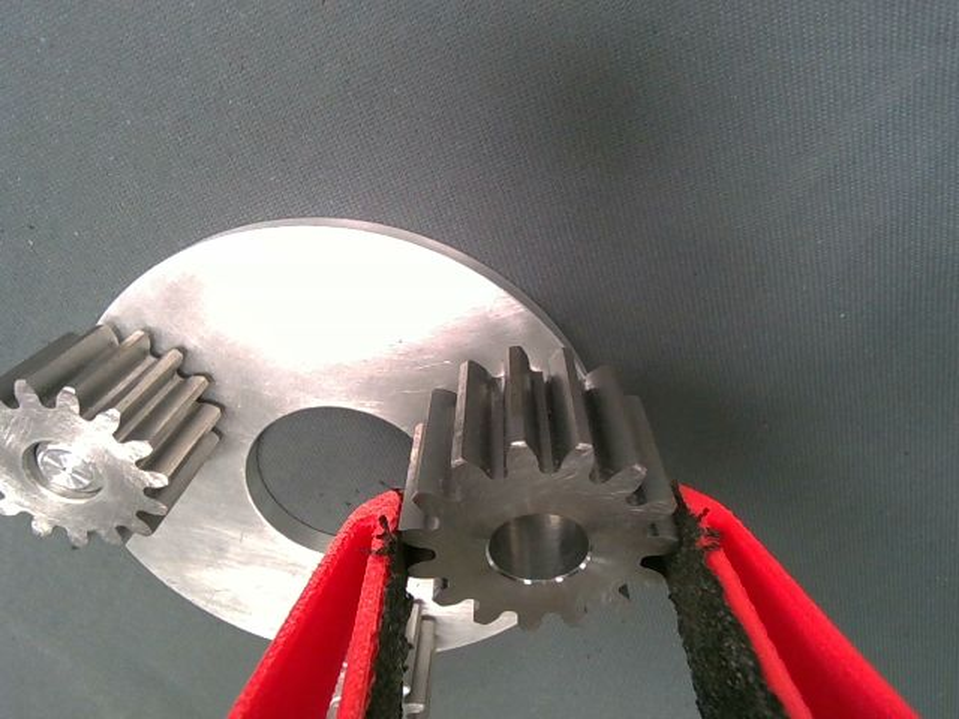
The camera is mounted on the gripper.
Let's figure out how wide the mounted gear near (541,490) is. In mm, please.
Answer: ~38 mm
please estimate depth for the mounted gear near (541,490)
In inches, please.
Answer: ~3.2 in
